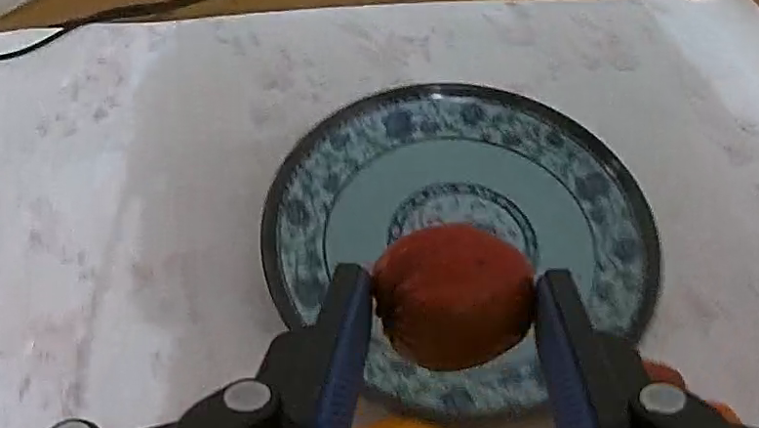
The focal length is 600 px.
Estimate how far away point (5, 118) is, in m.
0.284
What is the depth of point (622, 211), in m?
0.278
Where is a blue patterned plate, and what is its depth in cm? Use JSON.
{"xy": [571, 181], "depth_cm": 29.5}
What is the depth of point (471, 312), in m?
0.111
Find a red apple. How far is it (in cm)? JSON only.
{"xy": [456, 293], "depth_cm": 11.1}
